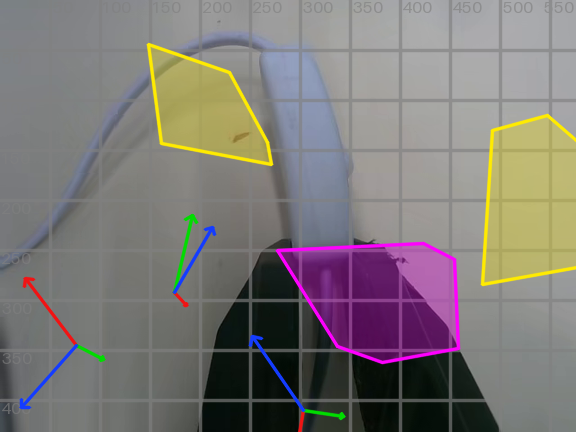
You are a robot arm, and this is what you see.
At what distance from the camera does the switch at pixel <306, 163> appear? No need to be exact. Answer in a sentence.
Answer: The camera sees the switch at pixel <306, 163> at a depth of 3 in.
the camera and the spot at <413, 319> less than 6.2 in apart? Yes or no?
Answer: Yes.
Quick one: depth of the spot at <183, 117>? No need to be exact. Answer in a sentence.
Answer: The camera is separated from the spot at <183, 117> by 5 in.
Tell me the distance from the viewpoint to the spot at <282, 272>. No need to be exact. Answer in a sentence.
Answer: From where the picture was taken, the spot at <282, 272> is about 3 in away.
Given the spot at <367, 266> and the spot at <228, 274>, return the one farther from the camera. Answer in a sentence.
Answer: Between the spot at <367, 266> and the spot at <228, 274>, the one lying at greater depth is the spot at <228, 274>.
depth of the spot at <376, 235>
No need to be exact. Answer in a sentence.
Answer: Measured from the camera, the spot at <376, 235> is 4 in away.
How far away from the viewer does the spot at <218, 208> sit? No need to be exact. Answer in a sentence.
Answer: The distance between the lens and the spot at <218, 208> is 5 in.
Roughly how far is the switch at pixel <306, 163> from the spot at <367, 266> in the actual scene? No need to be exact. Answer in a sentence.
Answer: From the switch at pixel <306, 163> to the spot at <367, 266> it is 1 in.
